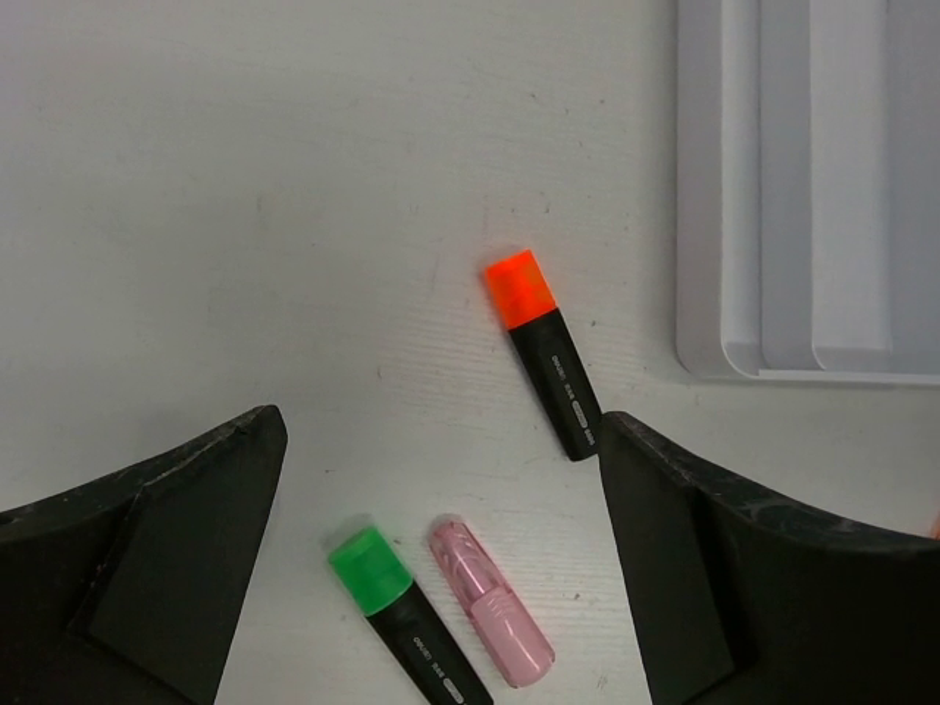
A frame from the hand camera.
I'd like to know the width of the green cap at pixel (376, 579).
2.6 cm

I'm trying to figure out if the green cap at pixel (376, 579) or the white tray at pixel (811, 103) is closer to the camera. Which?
The green cap

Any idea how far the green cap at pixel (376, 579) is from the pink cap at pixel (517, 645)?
7.4 cm

